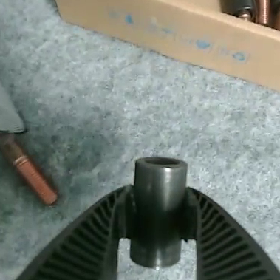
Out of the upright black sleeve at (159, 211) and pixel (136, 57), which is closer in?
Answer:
the upright black sleeve at (159, 211)
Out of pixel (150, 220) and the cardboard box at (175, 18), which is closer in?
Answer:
pixel (150, 220)
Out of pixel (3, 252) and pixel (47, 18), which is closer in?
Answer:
pixel (3, 252)
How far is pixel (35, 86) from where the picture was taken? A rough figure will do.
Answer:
20 cm
